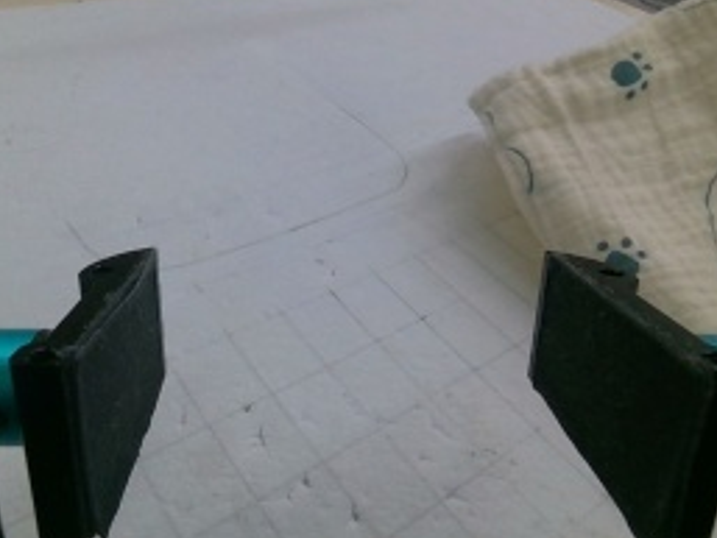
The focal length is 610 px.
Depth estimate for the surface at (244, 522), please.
5.5 in.
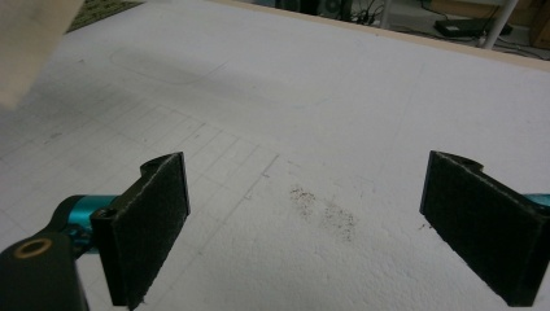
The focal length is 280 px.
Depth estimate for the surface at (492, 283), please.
2.7 in.
